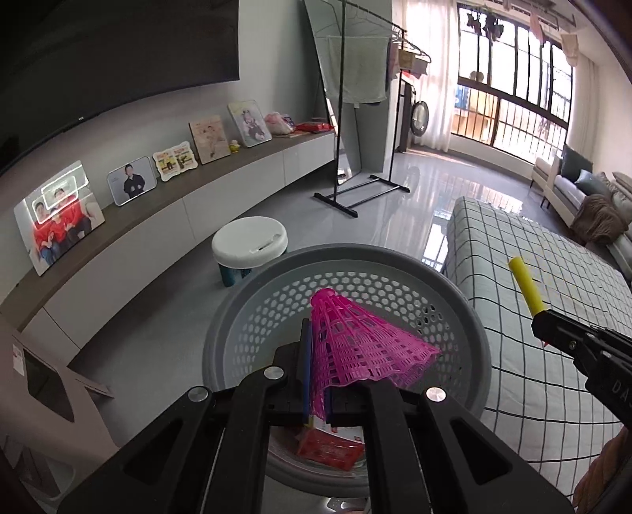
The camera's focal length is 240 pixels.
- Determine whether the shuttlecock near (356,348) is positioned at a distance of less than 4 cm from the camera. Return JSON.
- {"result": false}
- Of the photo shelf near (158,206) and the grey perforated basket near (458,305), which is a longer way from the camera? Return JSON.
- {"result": "photo shelf"}
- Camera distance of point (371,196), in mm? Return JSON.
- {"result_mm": 1446}
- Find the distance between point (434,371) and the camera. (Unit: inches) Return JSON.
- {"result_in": 9.7}
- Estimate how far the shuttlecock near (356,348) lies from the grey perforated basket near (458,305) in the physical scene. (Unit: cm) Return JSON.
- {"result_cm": 18.7}
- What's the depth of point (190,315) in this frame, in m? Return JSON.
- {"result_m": 0.757}
